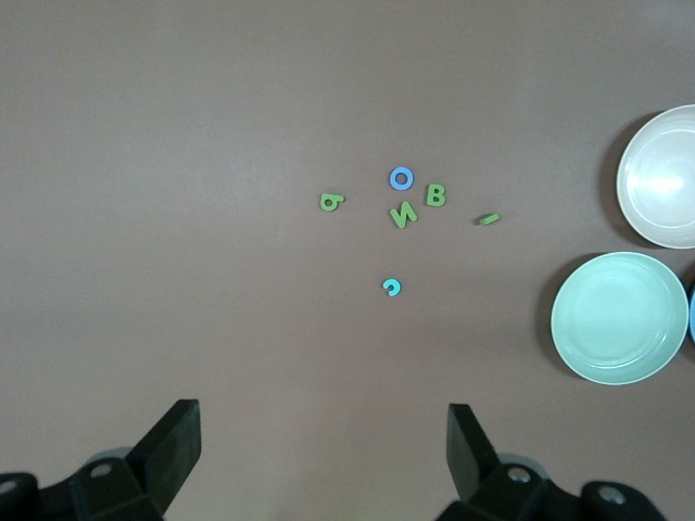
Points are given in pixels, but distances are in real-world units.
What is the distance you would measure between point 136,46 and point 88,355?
473 millimetres

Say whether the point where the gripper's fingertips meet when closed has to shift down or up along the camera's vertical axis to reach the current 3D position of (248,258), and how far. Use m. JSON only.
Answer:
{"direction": "up", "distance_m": 0.072}

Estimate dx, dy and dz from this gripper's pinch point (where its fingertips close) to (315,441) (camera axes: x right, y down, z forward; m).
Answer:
(-0.046, 0.218, 0.503)

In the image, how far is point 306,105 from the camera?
1.990 feet

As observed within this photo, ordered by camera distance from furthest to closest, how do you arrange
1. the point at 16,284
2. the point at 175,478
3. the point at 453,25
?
the point at 16,284 > the point at 453,25 > the point at 175,478

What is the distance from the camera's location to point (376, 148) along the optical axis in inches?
24.07

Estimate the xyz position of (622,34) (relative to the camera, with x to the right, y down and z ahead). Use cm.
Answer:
(38.3, -32.5, 58.7)

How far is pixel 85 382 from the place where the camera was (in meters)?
0.66

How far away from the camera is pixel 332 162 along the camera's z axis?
615mm

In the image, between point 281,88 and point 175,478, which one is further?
point 281,88

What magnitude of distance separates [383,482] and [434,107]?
58.4cm

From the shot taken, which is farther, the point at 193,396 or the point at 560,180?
the point at 193,396

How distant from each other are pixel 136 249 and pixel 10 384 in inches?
12.08

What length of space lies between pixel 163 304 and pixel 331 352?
0.27 metres

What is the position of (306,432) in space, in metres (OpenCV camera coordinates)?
(-0.070, 0.266, 0.665)

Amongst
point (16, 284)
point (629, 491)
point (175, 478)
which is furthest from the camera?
point (16, 284)

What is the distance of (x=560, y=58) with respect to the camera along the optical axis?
1.943 feet

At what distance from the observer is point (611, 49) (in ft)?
1.94

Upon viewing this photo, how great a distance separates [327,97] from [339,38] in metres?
0.08

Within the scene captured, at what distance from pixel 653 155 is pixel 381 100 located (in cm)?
39.8

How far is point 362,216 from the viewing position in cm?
62.3

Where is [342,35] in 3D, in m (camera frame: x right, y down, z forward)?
(-0.012, -0.327, 0.594)

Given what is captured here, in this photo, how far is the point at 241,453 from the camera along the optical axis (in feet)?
2.20

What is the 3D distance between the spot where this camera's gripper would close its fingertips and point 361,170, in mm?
494

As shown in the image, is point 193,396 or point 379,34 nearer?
point 379,34

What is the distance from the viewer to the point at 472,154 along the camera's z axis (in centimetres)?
61.0

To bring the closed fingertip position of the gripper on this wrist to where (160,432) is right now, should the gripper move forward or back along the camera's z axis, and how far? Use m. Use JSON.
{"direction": "back", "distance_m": 0.039}
